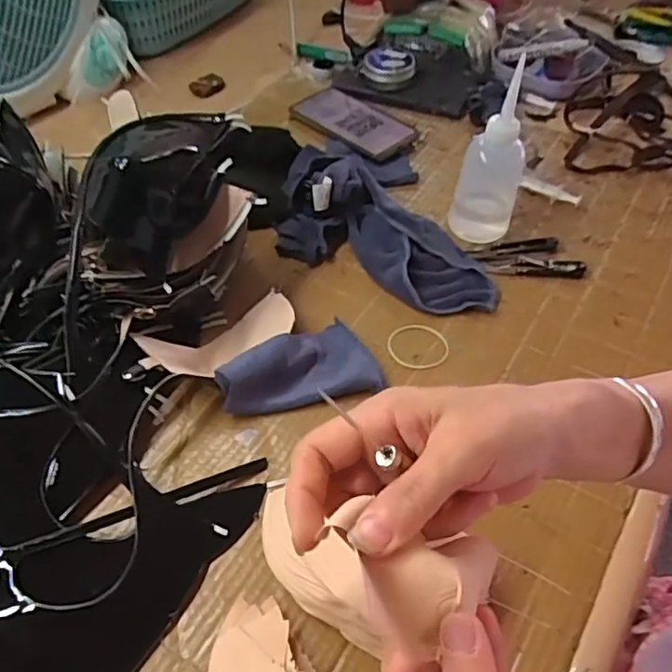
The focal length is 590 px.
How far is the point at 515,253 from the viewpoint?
0.655 metres

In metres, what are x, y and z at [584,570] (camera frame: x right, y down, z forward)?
(0.181, 0.173, 0.415)

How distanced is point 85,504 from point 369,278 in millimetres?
353

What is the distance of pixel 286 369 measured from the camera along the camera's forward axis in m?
0.514

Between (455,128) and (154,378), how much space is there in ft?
1.767

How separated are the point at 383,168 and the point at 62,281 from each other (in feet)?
1.309

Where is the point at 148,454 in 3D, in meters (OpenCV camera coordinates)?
(-0.157, 0.101, 0.476)

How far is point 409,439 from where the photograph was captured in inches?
9.75

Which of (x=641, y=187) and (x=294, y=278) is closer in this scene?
(x=294, y=278)

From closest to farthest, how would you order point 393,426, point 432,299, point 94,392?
point 393,426 → point 94,392 → point 432,299

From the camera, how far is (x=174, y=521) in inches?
20.38

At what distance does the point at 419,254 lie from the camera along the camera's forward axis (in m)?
0.638

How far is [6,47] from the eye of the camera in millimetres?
751

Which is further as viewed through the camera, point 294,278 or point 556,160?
point 556,160

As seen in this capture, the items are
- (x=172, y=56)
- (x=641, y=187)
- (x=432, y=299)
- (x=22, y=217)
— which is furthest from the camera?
(x=172, y=56)

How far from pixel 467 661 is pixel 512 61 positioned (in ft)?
2.840

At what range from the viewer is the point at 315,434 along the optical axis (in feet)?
0.817

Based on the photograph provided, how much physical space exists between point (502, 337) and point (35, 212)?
43.8 cm

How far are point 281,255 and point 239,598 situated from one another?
37.2 centimetres

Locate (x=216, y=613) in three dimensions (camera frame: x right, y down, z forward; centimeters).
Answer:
(-8.6, 19.9, 39.0)

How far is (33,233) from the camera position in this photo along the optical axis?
53.5cm

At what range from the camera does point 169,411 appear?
0.510 meters

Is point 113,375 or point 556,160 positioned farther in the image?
point 556,160
